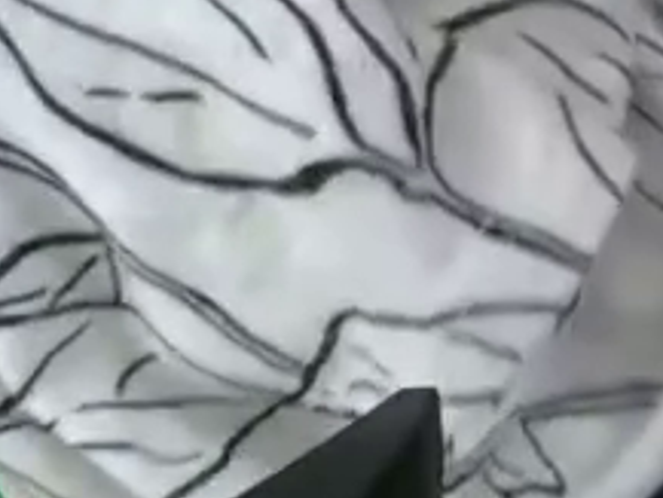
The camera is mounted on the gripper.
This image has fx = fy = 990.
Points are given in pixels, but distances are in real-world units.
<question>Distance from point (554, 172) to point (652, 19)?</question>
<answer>27 millimetres.</answer>
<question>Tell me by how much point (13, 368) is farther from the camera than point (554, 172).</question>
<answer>24 millimetres.</answer>
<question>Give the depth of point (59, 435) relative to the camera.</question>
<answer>149 millimetres.</answer>
